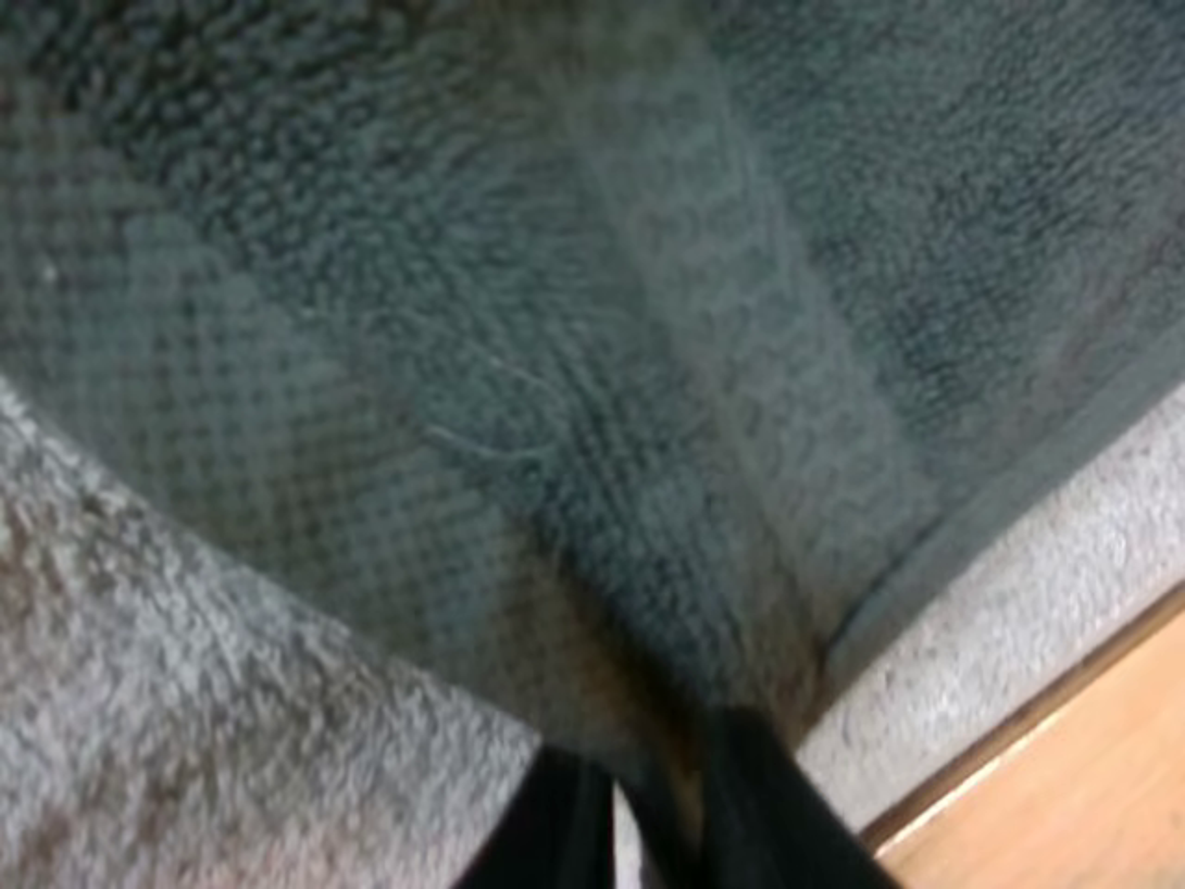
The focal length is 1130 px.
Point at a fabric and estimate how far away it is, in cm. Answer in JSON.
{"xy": [615, 350], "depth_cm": 10.1}
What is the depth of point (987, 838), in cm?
16.1
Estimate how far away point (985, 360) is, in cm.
12.0
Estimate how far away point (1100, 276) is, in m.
0.120
